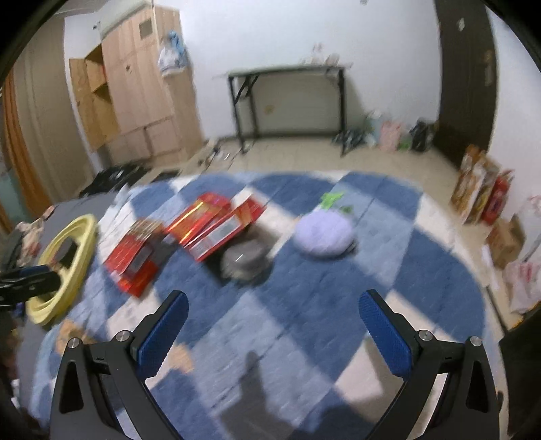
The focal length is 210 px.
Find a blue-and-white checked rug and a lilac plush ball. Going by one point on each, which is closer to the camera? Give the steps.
Blue-and-white checked rug: pixel (280, 359), depth ≈ 15.9 cm
Lilac plush ball: pixel (322, 233), depth ≈ 21.0 cm
Compare the depths: 15.9 < 21.0
Closer to the camera: blue-and-white checked rug
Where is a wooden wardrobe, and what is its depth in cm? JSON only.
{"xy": [155, 109], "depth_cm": 138.1}
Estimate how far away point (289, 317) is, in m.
0.189
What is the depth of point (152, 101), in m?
1.324
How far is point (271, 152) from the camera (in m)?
1.630
